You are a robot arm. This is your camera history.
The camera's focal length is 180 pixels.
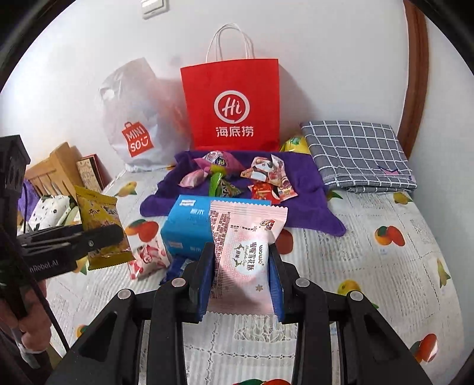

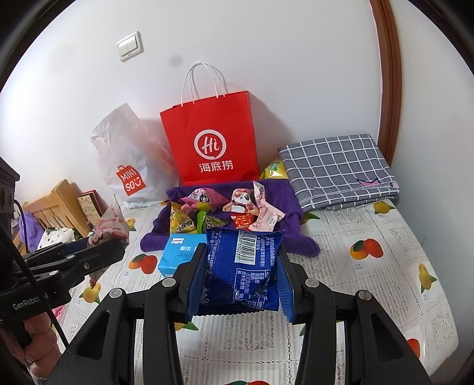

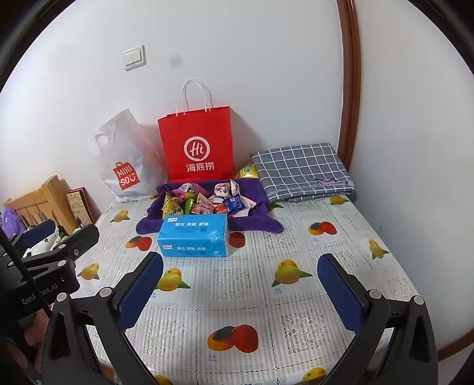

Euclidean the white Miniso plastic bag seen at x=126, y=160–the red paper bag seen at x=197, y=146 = 24.6 centimeters
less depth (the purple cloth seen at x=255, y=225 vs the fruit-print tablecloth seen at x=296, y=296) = The fruit-print tablecloth
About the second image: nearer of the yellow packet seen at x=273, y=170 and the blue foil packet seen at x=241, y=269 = The blue foil packet
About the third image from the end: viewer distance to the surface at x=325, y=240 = 27.8 centimeters
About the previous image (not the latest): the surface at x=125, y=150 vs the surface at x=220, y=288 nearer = The surface at x=220, y=288
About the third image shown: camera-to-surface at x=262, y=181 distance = 57.7 centimeters
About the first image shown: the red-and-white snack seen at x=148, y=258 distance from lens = 24.8 centimeters
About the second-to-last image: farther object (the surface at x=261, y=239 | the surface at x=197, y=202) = The surface at x=197, y=202
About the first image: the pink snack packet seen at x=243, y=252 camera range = 10.4 centimeters
